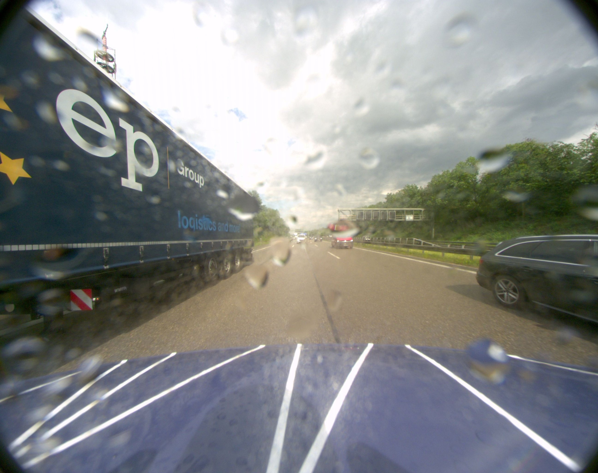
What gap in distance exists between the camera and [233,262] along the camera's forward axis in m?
8.63

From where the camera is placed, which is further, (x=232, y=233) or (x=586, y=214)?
(x=586, y=214)

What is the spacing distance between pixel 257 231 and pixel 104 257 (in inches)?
2288

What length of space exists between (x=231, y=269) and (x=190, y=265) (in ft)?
8.65

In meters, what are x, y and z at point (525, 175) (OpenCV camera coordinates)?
(37.23, -10.41, 34.66)

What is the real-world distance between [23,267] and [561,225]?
46395 mm

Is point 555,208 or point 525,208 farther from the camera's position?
point 525,208

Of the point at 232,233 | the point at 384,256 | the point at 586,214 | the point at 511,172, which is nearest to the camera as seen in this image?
the point at 232,233

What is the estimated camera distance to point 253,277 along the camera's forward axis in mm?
8713

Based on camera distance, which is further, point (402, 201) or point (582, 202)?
point (402, 201)

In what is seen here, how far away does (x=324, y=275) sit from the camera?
348 inches

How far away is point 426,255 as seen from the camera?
13.8 metres

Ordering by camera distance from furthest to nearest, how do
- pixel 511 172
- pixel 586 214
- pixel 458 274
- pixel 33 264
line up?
pixel 511 172 > pixel 586 214 > pixel 458 274 > pixel 33 264

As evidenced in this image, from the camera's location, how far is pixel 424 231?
58.7 meters

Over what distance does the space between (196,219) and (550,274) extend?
712 cm

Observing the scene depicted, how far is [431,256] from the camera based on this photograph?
41.4 ft

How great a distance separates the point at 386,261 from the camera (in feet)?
41.2

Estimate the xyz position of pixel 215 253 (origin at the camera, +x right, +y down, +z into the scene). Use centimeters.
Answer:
(-270, 45, 673)

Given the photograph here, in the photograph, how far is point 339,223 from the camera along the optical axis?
50.4 metres

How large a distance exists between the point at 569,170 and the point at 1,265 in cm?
5310

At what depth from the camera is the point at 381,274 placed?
29.1 ft

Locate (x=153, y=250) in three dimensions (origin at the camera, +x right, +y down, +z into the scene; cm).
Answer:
(-273, 21, 389)

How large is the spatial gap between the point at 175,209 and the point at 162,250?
1.04 m
